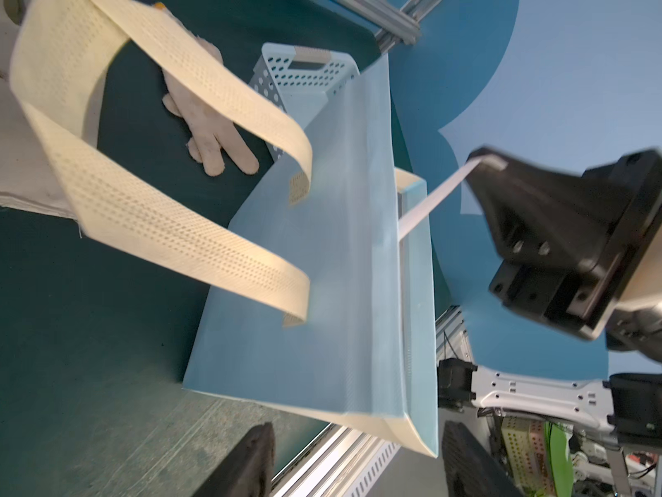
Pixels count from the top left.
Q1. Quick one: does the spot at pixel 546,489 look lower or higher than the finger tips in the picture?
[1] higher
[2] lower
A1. [2]

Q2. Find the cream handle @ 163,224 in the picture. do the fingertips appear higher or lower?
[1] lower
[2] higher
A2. [1]

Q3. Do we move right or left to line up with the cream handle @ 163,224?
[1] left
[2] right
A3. [1]

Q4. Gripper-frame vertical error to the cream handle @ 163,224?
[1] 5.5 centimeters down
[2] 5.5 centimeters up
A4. [2]

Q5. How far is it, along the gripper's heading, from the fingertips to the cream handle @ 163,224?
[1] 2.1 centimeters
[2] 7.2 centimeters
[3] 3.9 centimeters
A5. [3]

